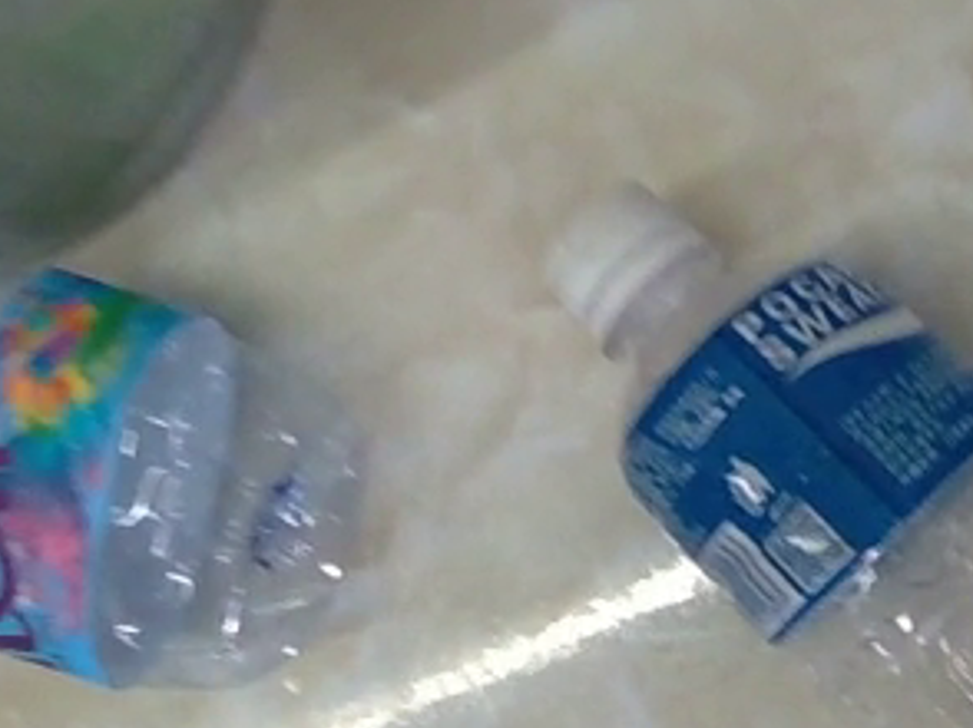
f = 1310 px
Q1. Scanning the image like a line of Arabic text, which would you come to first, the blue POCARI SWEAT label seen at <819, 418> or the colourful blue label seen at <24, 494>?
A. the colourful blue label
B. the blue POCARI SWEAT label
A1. B

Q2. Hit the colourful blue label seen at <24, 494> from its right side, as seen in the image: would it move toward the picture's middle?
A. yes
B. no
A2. B

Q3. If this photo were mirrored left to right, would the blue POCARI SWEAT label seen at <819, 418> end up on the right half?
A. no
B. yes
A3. A

